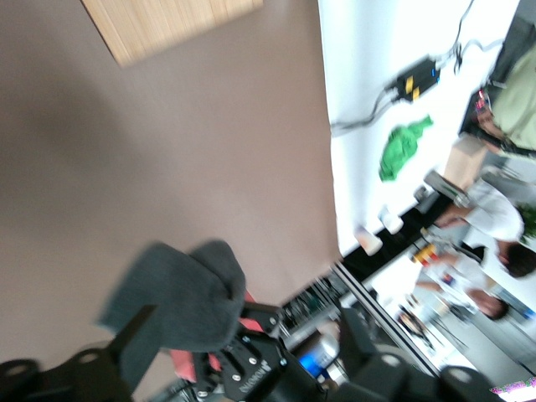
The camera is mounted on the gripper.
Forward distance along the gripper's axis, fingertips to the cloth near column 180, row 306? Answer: 3.7 in or so.
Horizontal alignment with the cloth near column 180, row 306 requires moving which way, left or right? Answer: I'd say left.
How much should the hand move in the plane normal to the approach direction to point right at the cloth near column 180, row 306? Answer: Go 2.5 in to the left and 1.1 in down.
